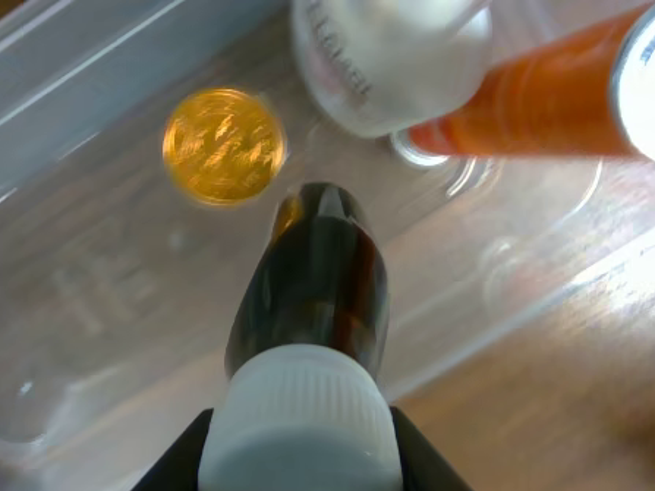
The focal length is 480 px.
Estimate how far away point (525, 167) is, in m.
0.223
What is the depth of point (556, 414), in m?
0.254
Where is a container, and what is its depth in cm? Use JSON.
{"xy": [43, 279], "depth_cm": 22.3}
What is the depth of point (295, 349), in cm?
8.4
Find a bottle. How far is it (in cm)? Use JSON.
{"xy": [390, 53], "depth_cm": 12.1}
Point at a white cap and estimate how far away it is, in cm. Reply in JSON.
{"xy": [299, 460], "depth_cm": 7.0}
